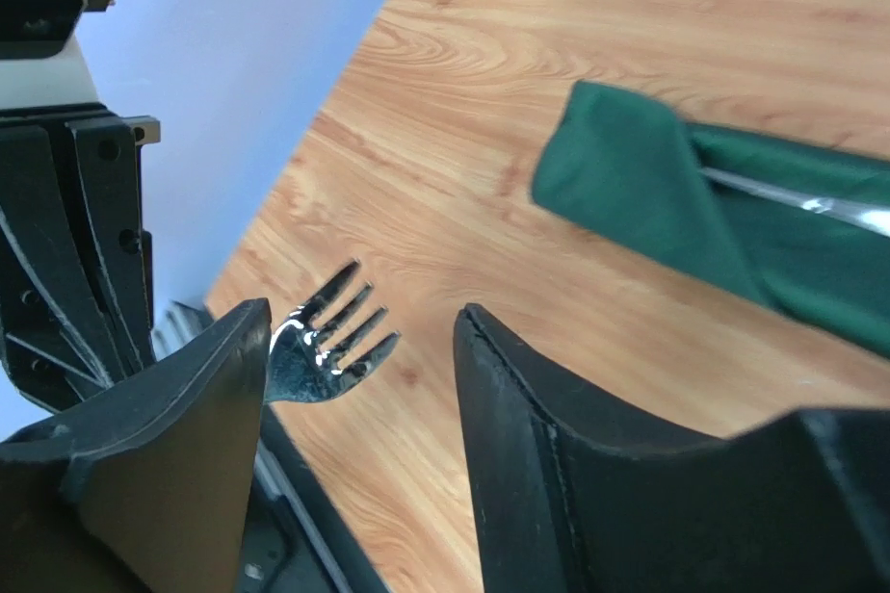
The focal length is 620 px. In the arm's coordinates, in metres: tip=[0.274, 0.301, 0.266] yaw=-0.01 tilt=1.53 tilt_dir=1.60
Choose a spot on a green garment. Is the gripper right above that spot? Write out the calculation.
Green garment: pixel (857, 283)
Going straight down, the gripper lands at: (734, 500)
Offset right in the picture: about 0.085 m
Offset up in the picture: about 0.076 m
Picture right, in the arm's axes = (cos(yaw), sin(yaw)) = (cos(-0.01), sin(-0.01)) = (1.000, -0.010)
Picture up, in the arm's axes = (-sin(yaw), cos(yaw)) = (0.010, 1.000)
Move = offset right * picture right + offset up * picture up = 0.085 * (1.000, -0.010) + 0.076 * (0.010, 1.000) = (0.086, 0.075) m
New position = tip + move = (0.274, 0.301) + (0.086, 0.075) = (0.360, 0.376) m
Length of the move = sqrt(0.086^2 + 0.075^2) = 0.114 m
Lined up (within 0.02 m)? 0.114 >= 0.02, so no
